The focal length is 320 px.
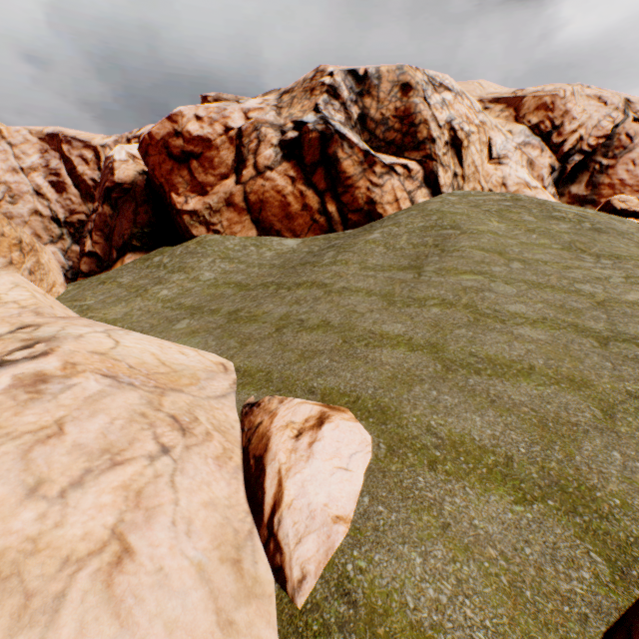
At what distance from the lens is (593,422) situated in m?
5.92

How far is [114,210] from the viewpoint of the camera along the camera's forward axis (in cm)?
3250

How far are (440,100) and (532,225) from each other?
15545mm

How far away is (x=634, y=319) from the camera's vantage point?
9344 mm

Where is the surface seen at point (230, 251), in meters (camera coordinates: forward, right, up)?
(24.41, -6.83, 5.22)

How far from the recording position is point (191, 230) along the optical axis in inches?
1062

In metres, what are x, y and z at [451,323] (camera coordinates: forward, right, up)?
(9.97, 4.13, -0.14)

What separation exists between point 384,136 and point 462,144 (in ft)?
25.1

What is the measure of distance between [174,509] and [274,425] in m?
2.20

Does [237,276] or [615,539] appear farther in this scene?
[237,276]

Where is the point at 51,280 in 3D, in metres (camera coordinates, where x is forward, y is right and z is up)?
(22.84, -19.17, 2.82)

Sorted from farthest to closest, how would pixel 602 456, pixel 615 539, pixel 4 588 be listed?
pixel 602 456 → pixel 615 539 → pixel 4 588

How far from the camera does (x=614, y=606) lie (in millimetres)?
3652

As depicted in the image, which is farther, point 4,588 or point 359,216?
point 359,216

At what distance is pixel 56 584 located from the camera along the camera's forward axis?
11.5 feet

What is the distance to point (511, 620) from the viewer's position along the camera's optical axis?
3576mm

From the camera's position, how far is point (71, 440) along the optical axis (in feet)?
16.9

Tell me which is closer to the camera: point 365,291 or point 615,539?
point 615,539

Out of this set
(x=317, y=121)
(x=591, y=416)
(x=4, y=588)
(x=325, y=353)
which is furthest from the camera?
(x=317, y=121)

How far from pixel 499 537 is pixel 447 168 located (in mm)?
29482

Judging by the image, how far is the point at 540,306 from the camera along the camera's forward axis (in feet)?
34.6

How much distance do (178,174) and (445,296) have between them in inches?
1049

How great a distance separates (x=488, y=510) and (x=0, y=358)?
31.0 ft
